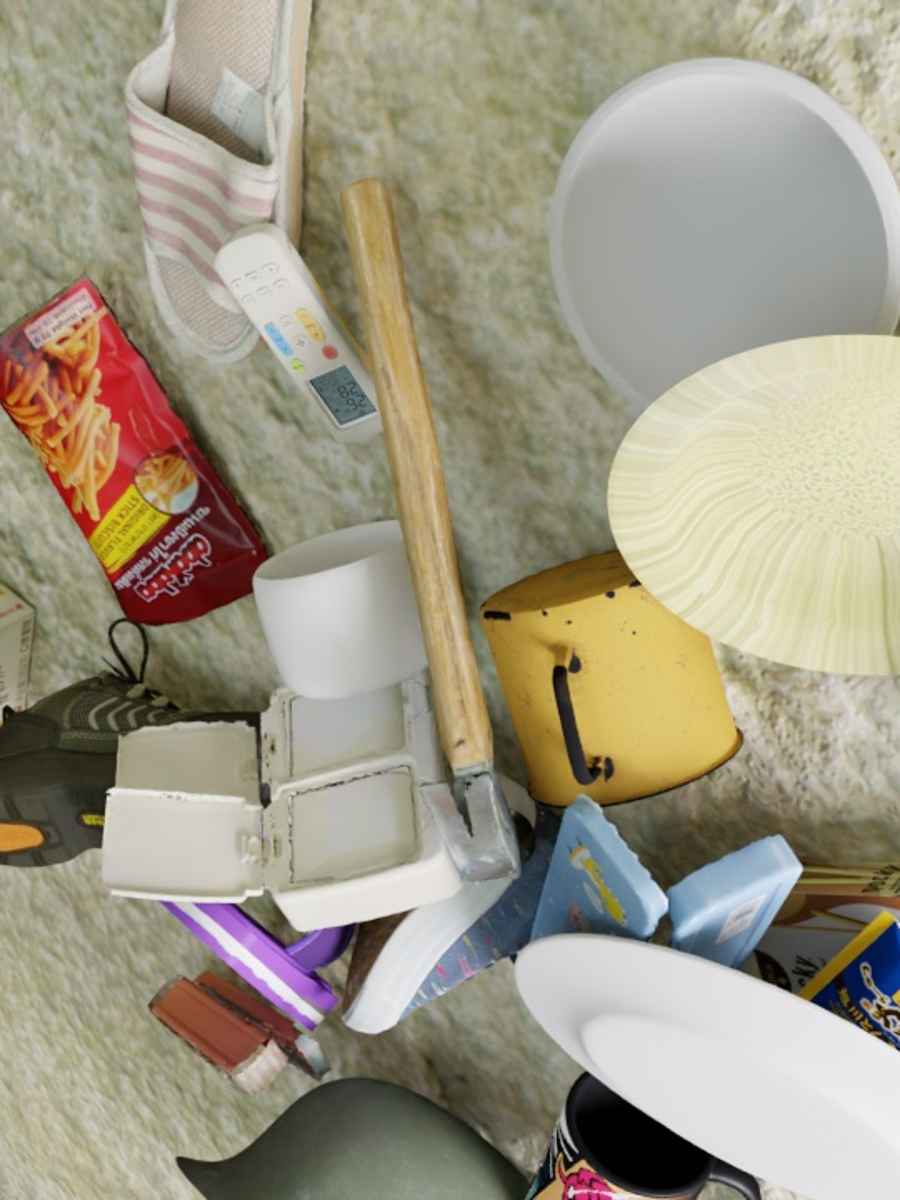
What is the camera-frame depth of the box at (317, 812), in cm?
79.4
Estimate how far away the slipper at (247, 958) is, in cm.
90.6
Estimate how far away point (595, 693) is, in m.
0.637
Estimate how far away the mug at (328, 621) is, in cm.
80.2
